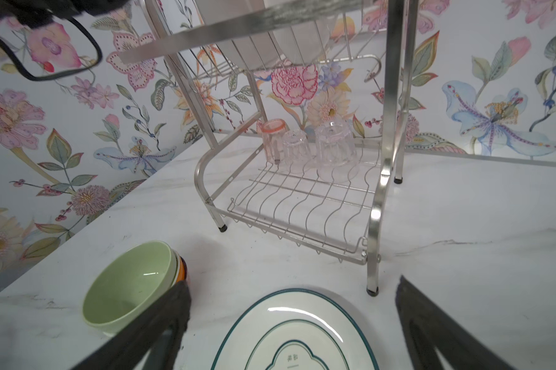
> Does the straight-line distance between the gripper's fingertips and the green bowl at [136, 279] exceed 25cm? Return a boolean.
true
> The green bowl at [136, 279] is where the dish rack at [285, 202] has to end up. Which way does it move, left or right?
left
> To reach the green bowl at [136, 279] in this image, which way should the dish rack at [285, 202] go vertically?
down
> After the gripper moves 68cm in its pointing direction, are the fingertips beyond the point level with the dish rack at [285, 202]? Return a boolean.
true
